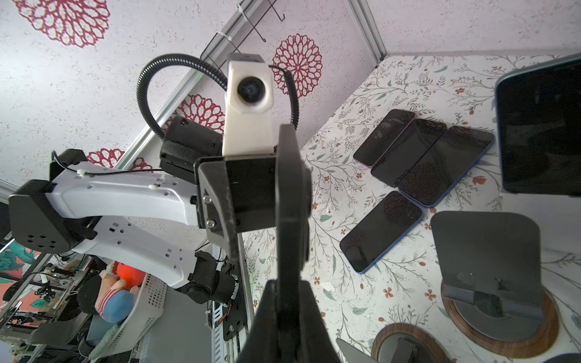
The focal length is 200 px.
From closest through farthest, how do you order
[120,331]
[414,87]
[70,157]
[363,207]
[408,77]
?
[70,157]
[363,207]
[414,87]
[408,77]
[120,331]

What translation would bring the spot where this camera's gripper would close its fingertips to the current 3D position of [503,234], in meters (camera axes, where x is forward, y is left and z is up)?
(0.068, -0.173, 0.007)

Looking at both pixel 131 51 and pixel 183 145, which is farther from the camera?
pixel 131 51

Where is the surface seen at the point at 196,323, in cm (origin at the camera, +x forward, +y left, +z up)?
(56.9, 25.9, -39.0)

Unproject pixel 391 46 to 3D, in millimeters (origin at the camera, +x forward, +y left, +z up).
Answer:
(646, -327, 386)

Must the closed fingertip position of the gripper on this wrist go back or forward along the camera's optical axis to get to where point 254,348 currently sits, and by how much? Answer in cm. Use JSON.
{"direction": "back", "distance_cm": 3.6}

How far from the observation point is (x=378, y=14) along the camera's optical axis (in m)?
0.60

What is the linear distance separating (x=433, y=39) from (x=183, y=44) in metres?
0.64

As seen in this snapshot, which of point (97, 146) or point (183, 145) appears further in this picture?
point (97, 146)

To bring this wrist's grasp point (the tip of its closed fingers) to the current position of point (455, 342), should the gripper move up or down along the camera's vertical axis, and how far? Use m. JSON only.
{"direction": "down", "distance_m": 0.132}

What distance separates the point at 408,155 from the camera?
1.309 feet

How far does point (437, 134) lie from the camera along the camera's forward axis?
14.95 inches

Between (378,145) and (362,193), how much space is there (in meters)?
0.11

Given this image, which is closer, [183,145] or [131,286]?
[183,145]

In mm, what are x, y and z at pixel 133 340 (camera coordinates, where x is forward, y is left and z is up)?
(700, 535, -532)

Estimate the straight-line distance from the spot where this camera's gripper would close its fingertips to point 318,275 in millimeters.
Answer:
337

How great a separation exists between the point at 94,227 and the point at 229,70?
14.31 inches

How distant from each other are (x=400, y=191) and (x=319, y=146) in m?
0.30

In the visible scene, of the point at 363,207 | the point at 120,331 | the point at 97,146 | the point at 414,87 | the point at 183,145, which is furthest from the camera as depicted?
the point at 120,331

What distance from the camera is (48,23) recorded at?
441 millimetres

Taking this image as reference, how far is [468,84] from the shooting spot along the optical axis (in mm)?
399

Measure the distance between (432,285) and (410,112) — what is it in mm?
329

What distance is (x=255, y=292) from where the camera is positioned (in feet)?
1.58

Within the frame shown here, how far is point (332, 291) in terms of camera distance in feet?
1.19

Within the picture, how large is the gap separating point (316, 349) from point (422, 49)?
0.72m

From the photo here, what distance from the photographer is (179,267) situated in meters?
0.41

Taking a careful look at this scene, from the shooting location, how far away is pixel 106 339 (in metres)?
0.63
